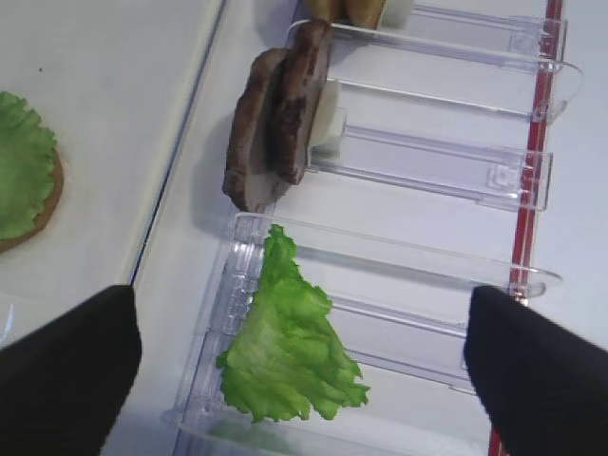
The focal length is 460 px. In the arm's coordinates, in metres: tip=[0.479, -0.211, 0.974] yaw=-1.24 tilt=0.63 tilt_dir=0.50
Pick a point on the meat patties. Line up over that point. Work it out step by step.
Meat patties: at (276, 128)
Going straight down, the gripper lands at: (325, 337)
Error right in the image ≈ -0.024 m
Error up in the image ≈ 0.098 m
Image right, in the arm's axes = (cos(yaw), sin(yaw)) = (cos(-1.24), sin(-1.24)) = (0.325, -0.946)
Image up, in the arm's axes = (-sin(yaw), cos(yaw)) = (0.946, 0.325)
Move = error right * image right + error up * image up = -0.024 * (0.325, -0.946) + 0.098 * (0.946, 0.325) = (0.085, 0.055) m
Target = tip + move = (0.479, -0.211) + (0.085, 0.055) = (0.564, -0.156) m
Length of the move = sqrt(0.085^2 + 0.055^2) = 0.101 m
Lined up to begin with (within 0.02 m)? 0.101 >= 0.02, so no
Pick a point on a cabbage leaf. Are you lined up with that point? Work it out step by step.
Cabbage leaf: at (290, 352)
Going straight down, the gripper lands at: (325, 337)
Error right in the image ≈ -0.018 m
Error up in the image ≈ -0.007 m
Image right, in the arm's axes = (cos(yaw), sin(yaw)) = (cos(-1.24), sin(-1.24)) = (0.325, -0.946)
Image up, in the arm's axes = (-sin(yaw), cos(yaw)) = (0.946, 0.325)
Move = error right * image right + error up * image up = -0.018 * (0.325, -0.946) + (-0.007) * (0.946, 0.325) = (-0.012, 0.015) m
Target = tip + move = (0.479, -0.211) + (-0.012, 0.015) = (0.467, -0.196) m
Length of the move = sqrt((-0.012)^2 + 0.015^2) = 0.019 m
Lined up (within 0.02 m)? 0.019 < 0.02, so yes
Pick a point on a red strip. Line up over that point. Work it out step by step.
Red strip: at (529, 190)
Going straight down, the gripper lands at: (325, 337)
Error right in the image ≈ 0.123 m
Error up in the image ≈ 0.091 m
Image right, in the arm's axes = (cos(yaw), sin(yaw)) = (cos(-1.24), sin(-1.24)) = (0.325, -0.946)
Image up, in the arm's axes = (-sin(yaw), cos(yaw)) = (0.946, 0.325)
Move = error right * image right + error up * image up = 0.123 * (0.325, -0.946) + 0.091 * (0.946, 0.325) = (0.126, -0.087) m
Target = tip + move = (0.479, -0.211) + (0.126, -0.087) = (0.605, -0.298) m
Length of the move = sqrt(0.126^2 + (-0.087)^2) = 0.153 m
Lined up to begin with (within 0.02 m)? 0.153 >= 0.02, so no
